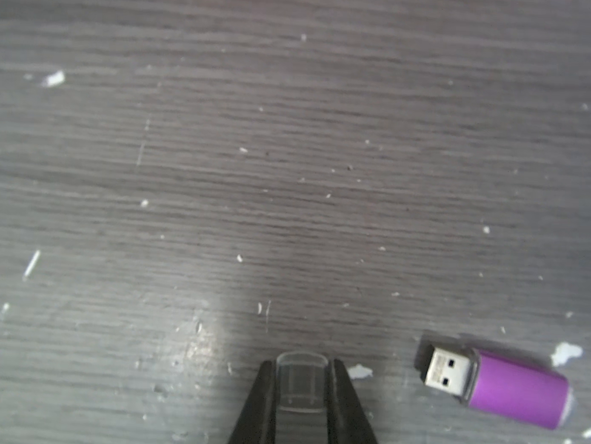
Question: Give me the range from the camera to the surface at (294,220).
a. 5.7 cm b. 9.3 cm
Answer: b.

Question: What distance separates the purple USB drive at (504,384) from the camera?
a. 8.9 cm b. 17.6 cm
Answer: a.

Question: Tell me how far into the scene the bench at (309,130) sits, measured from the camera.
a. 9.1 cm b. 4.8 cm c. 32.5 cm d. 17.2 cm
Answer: a.

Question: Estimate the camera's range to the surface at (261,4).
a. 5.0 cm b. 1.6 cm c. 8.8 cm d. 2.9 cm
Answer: c.

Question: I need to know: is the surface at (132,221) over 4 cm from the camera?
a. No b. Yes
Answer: b.

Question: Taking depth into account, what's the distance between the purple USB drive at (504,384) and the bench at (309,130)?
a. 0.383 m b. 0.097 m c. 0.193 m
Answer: b.

